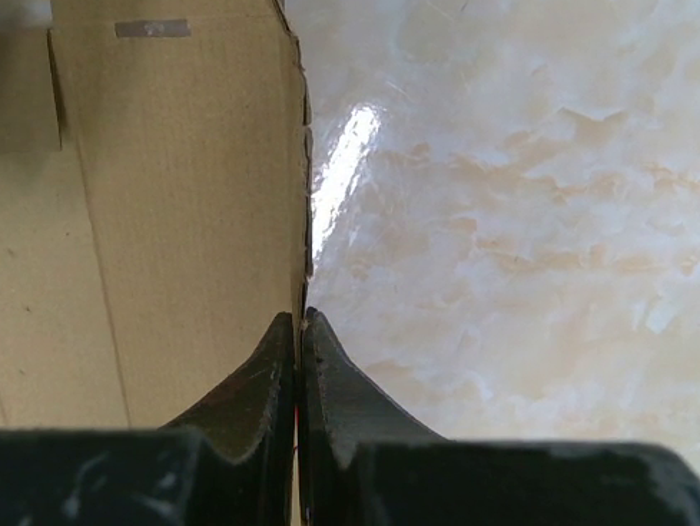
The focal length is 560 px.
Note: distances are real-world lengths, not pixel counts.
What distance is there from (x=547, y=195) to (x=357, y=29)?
0.10 meters

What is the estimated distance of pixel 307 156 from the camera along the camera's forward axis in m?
0.20

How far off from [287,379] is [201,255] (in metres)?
0.11

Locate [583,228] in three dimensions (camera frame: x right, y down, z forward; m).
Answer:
(0.097, -0.014, 0.239)

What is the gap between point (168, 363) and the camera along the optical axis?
215 millimetres

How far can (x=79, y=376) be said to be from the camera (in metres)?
0.21

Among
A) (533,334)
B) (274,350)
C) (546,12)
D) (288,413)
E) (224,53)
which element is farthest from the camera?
(533,334)

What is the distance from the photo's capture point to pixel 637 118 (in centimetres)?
22.5

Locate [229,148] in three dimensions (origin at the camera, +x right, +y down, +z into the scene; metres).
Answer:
(-0.042, -0.039, 0.190)

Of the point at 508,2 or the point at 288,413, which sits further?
the point at 508,2

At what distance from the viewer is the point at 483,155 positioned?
0.22 meters

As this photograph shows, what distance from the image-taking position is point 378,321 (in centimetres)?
23.7

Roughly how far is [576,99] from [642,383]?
0.15m

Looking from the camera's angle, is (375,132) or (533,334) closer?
(375,132)

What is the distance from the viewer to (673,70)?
22.0 centimetres

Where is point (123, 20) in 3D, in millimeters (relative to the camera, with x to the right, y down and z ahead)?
(-72, -77, 170)

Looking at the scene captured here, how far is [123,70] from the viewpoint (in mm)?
175

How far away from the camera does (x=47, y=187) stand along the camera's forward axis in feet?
0.61

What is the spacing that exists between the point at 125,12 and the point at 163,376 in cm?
13.2

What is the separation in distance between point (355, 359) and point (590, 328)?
10.8cm

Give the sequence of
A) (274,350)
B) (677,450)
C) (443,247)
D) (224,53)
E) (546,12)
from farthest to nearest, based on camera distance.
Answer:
(677,450) > (443,247) > (546,12) > (224,53) > (274,350)

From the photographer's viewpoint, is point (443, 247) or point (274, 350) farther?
point (443, 247)

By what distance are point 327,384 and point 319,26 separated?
0.451 ft
